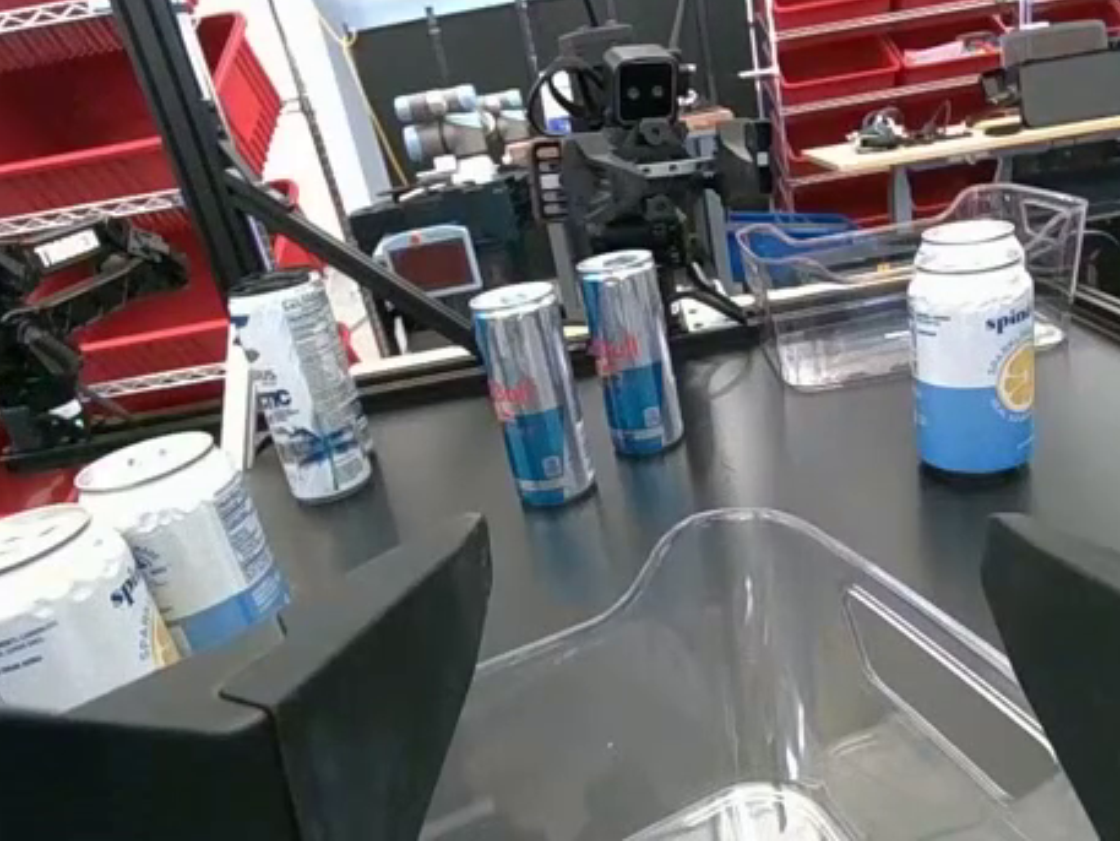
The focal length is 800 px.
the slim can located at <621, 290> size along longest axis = 5.7 in
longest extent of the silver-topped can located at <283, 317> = 6.7 in
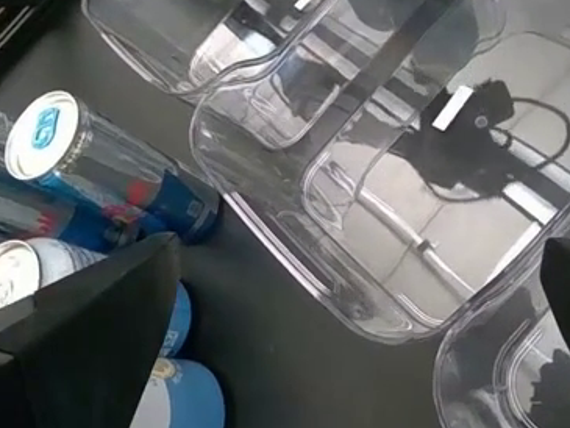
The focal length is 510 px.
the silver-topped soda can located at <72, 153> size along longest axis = 5.5 in
